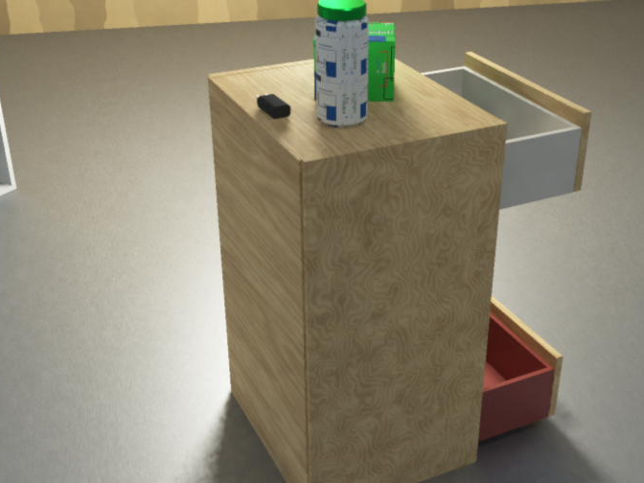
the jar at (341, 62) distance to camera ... 1.09 meters
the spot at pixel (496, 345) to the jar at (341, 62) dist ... 0.68 meters
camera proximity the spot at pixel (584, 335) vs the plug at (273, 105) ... The plug at (273, 105)
